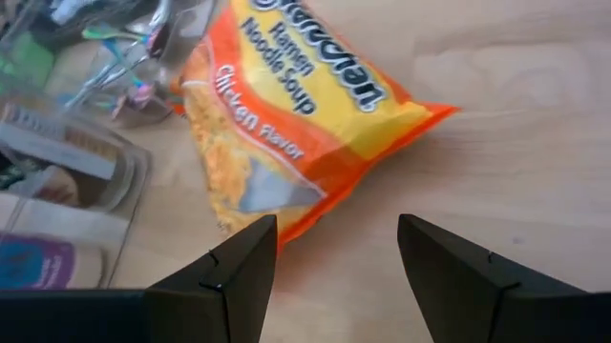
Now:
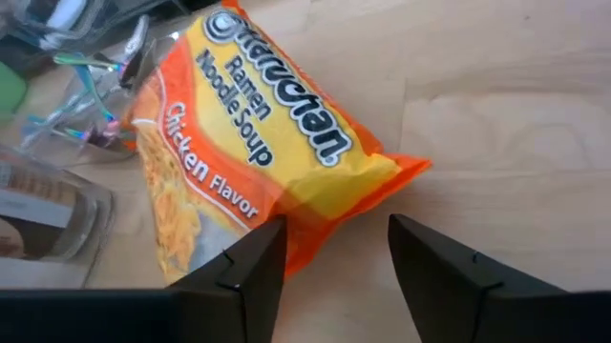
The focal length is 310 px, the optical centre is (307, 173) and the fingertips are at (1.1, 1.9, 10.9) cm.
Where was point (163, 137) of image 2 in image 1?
[214, 95]
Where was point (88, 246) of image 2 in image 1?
[129, 197]
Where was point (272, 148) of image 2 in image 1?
[315, 99]
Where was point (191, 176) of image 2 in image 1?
[242, 126]
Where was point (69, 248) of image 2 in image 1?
[111, 199]
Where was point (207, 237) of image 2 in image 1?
[257, 179]
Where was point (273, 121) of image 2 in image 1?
[316, 77]
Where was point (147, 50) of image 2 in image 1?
[176, 21]
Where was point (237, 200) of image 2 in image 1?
[284, 145]
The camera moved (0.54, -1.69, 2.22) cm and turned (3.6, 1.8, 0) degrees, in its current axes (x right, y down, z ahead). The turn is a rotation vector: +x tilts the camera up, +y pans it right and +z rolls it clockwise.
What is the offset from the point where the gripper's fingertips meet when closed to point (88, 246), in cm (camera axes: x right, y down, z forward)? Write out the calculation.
In image 1: (129, 197)
Lens distortion: small
Without the rotation = (129, 197) rotated by (-3.6, -1.8, 0) degrees = (115, 217)
Disparity in y = 217 − 246 = -29 px
Pixels from centre = 217 − 173 = 44 px
Depth = (focal length × move down − pixels from centre × move ahead) ÷ disparity = (310 × (-1.69) − 44 × 2.22) ÷ (-29) = (-523.9 − 97.68) ÷ (-29) = -621.58 ÷ (-29) = 21.4 cm
Right of the camera ≈ -15.3 cm
Down from the camera ≈ 5.1 cm
From the fingertips = (right, down, depth) − fingertips = (-15.3, 5.1, 21.4) − (1.1, 1.9, 10.9) = (-16.4, 3.2, 10.5) cm
Would the fingertips close on that exact spot? no
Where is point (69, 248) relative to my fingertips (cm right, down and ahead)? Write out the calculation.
In image 1: (111, 199)
Lens distortion: small
Without the rotation = (111, 199) rotated by (-3.6, -1.8, 0) degrees = (96, 219)
Disparity in y = 219 − 248 = -29 px
Pixels from centre = 219 − 173 = 46 px
Depth = (focal length × move down − pixels from centre × move ahead) ÷ disparity = (310 × (-1.69) − 46 × 2.22) ÷ (-29) = (-523.9 − 102.12) ÷ (-29) = -626.02 ÷ (-29) = 21.6 cm
Right of the camera ≈ -16.8 cm
Down from the camera ≈ 5.3 cm
From the fingertips = (right, down, depth) − fingertips = (-16.8, 5.3, 21.6) − (1.1, 1.9, 10.9) = (-17.9, 3.4, 10.7) cm
Would the fingertips close on that exact spot? no
